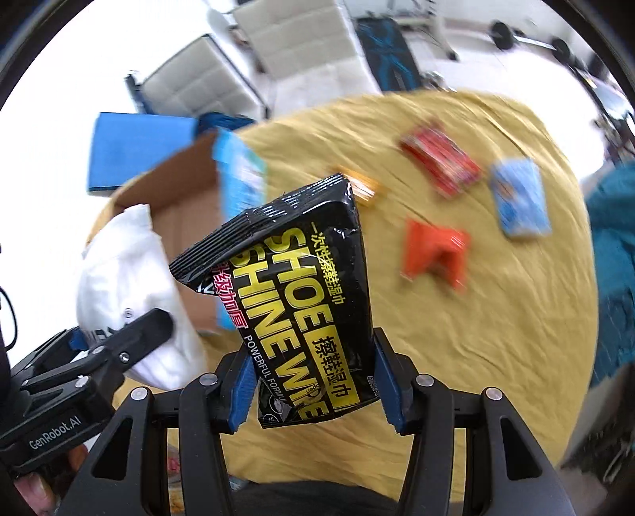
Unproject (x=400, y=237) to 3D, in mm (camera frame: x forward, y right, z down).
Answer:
(225, 85, -32)

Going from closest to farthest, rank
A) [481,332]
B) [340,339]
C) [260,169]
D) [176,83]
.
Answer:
[340,339], [481,332], [260,169], [176,83]

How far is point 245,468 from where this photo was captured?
0.240 metres

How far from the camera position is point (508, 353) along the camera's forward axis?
168mm

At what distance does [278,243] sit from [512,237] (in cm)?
23.1

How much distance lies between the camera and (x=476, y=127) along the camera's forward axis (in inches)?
7.90

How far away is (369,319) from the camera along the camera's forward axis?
9.6 cm

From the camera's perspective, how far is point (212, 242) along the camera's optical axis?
3.61 inches

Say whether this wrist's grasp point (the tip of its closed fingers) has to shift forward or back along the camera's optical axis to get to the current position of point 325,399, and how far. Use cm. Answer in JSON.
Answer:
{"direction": "back", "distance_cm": 2.5}

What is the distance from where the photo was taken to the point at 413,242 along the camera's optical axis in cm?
19.8

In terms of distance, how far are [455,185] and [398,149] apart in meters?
0.074

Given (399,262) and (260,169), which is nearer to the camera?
(399,262)

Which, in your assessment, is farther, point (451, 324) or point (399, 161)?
point (399, 161)

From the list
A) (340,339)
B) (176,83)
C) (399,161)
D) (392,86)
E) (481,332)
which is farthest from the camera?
(392,86)

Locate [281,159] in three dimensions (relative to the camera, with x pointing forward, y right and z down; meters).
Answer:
(0.273, -0.037, -0.133)

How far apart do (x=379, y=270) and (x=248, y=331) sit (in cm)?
16.3

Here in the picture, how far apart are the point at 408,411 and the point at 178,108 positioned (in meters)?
1.083

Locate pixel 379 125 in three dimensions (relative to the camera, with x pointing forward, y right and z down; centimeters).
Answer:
(24.3, 7.8, -16.9)

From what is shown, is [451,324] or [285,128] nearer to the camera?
[451,324]

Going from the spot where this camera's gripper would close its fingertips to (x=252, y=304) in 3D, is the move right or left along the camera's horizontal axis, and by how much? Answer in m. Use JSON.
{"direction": "left", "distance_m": 0.024}

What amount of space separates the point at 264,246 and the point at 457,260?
163 millimetres

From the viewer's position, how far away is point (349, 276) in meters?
0.091

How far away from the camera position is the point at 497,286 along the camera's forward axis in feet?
0.599

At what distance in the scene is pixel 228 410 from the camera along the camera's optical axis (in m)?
0.067

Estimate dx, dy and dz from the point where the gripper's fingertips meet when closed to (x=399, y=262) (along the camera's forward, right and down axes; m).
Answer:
(0.093, 0.080, -0.044)

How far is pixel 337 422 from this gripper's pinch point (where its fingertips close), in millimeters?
147

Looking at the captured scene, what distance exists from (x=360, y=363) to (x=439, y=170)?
215 mm
